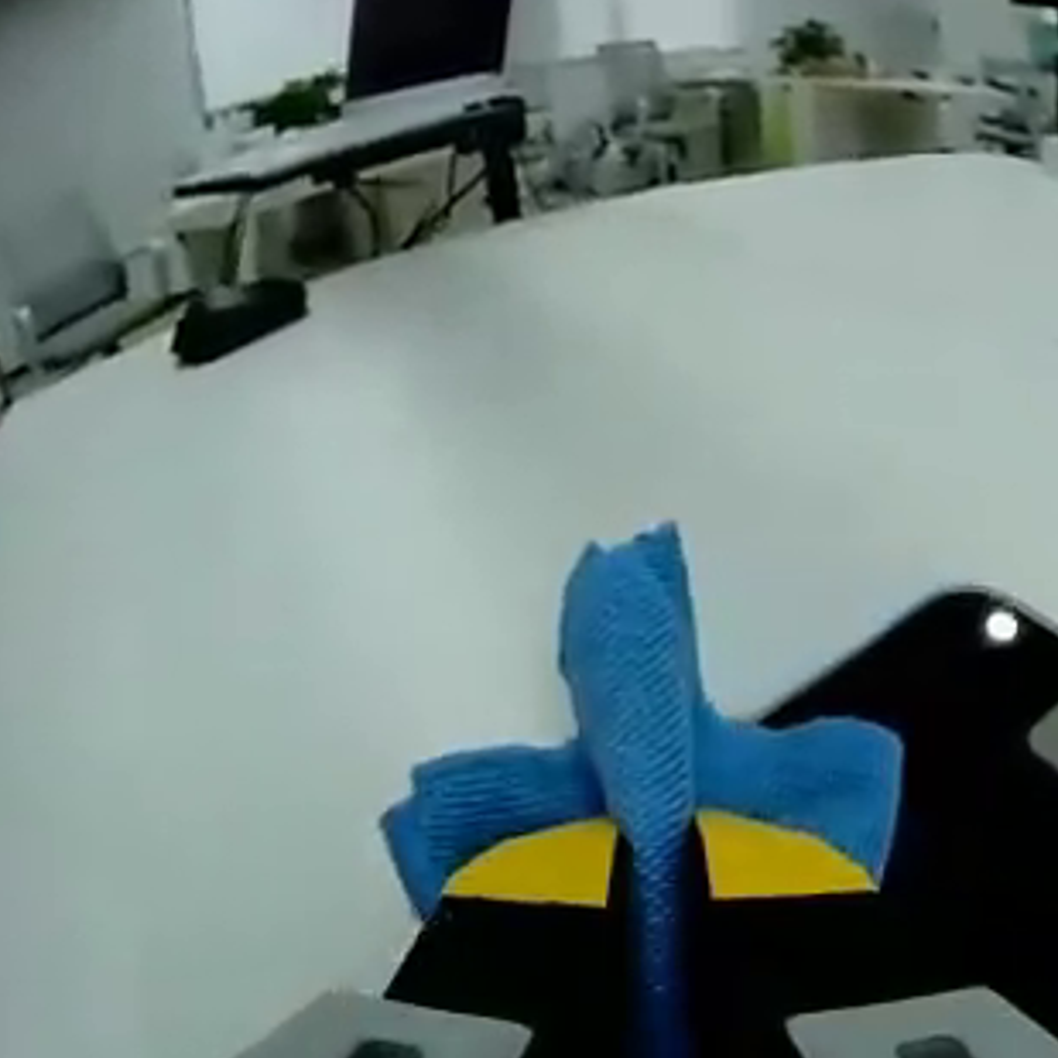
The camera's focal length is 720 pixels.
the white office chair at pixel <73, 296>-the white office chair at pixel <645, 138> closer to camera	white office chair at pixel <73, 296>
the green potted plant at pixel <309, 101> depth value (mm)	2146
